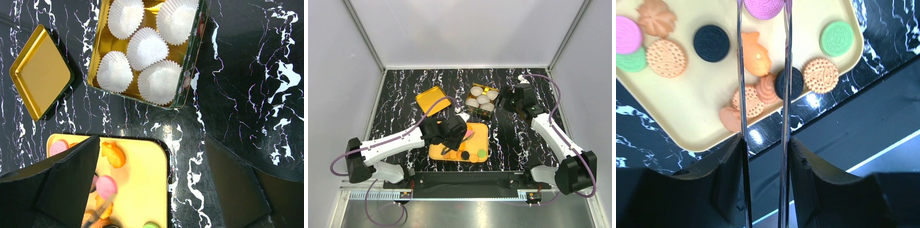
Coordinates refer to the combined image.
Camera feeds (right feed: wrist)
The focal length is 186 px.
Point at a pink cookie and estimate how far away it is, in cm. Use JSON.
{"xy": [764, 9], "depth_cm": 20.0}
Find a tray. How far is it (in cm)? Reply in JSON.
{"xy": [706, 107], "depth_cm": 27.5}
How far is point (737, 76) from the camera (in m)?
0.262
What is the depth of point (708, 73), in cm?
25.7
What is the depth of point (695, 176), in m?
0.065
